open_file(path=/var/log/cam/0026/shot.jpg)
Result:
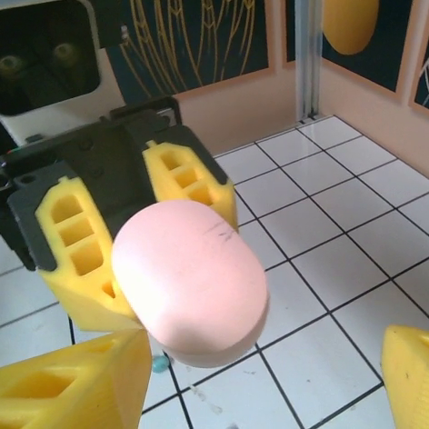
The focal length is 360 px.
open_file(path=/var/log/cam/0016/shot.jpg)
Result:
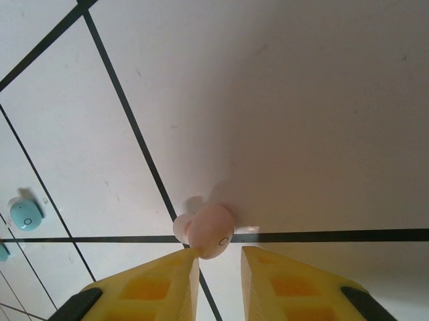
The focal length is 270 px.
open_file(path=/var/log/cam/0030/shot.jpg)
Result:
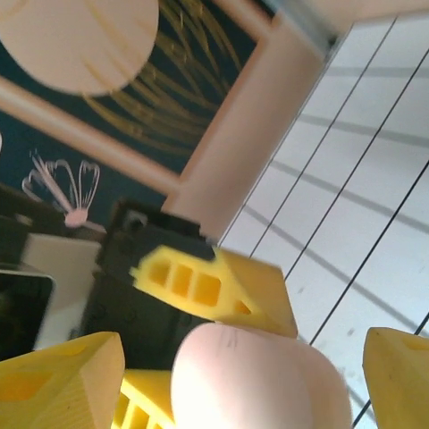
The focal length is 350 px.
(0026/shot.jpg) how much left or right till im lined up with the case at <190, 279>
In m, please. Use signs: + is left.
+0.022
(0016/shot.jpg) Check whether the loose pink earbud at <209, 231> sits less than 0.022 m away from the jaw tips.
Yes
